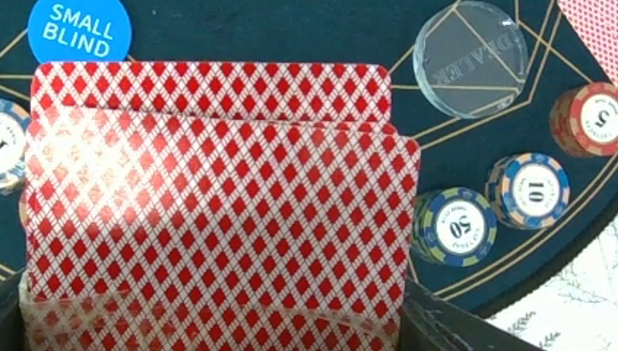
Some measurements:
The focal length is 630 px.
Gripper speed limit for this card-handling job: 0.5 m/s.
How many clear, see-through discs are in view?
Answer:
Just one
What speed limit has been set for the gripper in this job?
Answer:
0.5 m/s
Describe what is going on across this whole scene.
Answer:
Red and white diamond-patterned playing cards fill much of the view, close to the camera, above a dark poker surface with gold lines. Around them are stacks of poker chips, a round blue marker and a clear disc. A pale cloth with a plant-like print shows at the lower right.
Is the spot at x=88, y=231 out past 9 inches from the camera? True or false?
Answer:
False.
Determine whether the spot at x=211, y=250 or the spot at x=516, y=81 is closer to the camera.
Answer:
spot at x=211, y=250
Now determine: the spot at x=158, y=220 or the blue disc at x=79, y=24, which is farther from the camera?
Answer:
blue disc at x=79, y=24
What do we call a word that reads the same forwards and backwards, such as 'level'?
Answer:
It is called a palindrome.
